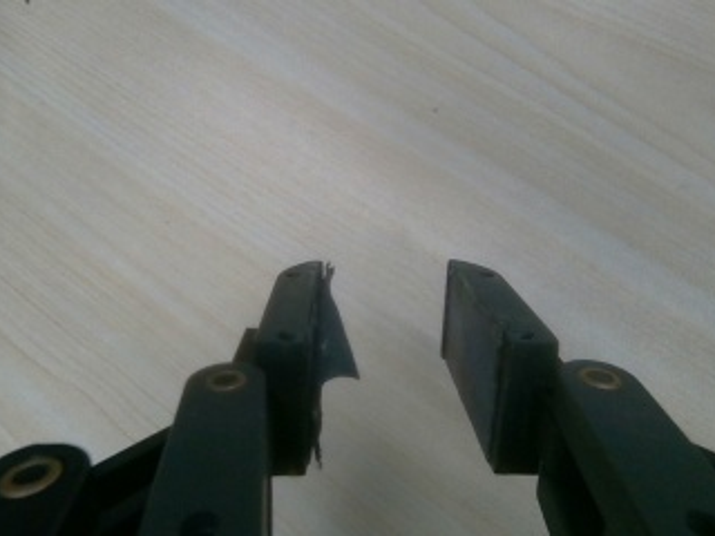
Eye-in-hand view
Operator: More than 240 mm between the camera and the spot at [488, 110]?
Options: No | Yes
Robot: No
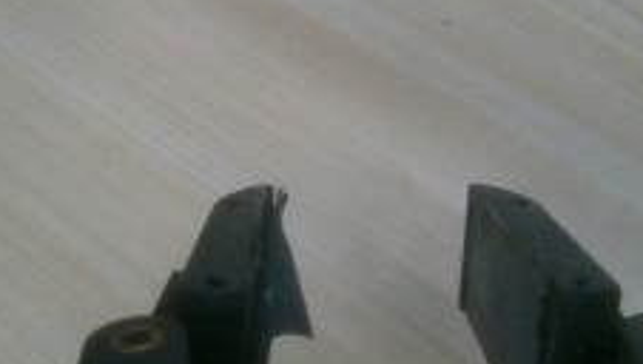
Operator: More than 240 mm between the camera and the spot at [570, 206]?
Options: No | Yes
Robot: No
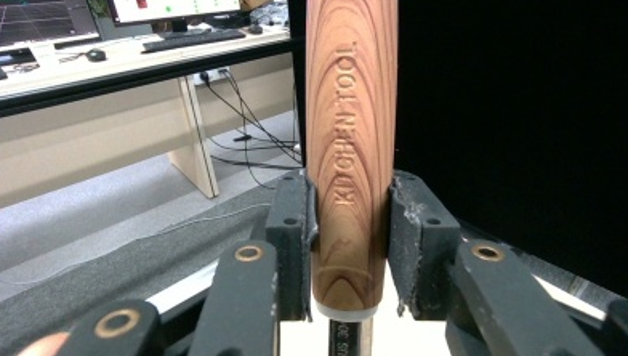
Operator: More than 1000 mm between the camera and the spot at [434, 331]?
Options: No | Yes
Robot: No
